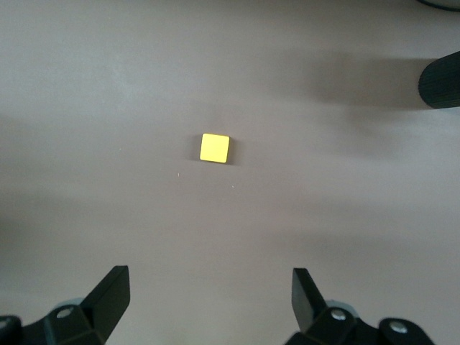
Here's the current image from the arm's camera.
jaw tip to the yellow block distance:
369 millimeters.
